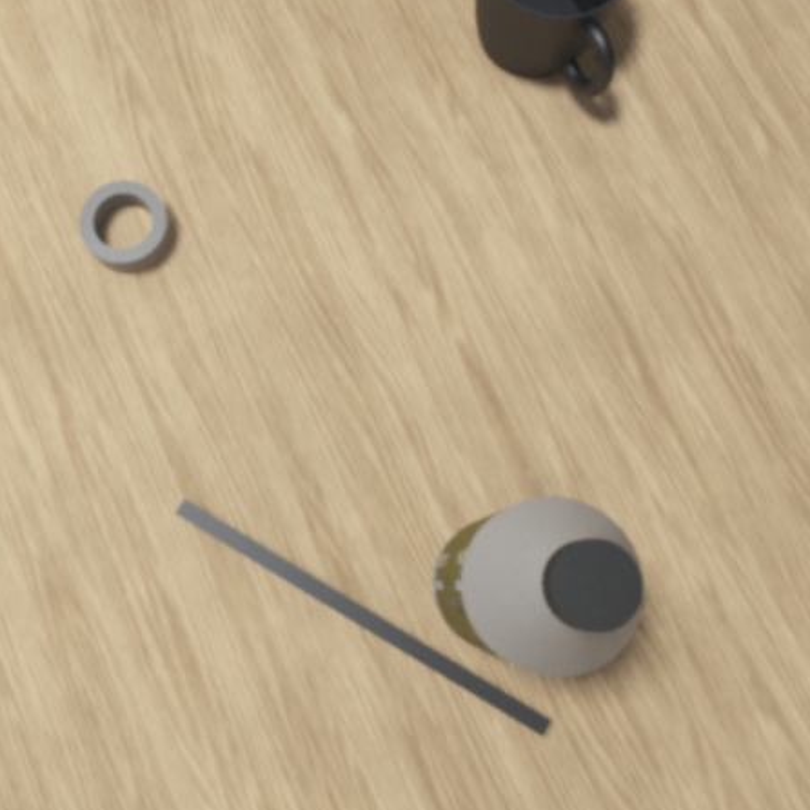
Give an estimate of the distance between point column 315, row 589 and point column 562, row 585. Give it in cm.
19.5 cm.
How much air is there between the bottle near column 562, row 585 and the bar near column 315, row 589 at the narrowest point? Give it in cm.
1.1 cm.
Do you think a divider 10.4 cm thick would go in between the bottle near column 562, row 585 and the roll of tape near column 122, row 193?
Yes.
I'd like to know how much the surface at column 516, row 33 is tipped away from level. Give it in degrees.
88°.
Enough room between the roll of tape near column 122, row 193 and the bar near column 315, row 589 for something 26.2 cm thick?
No.
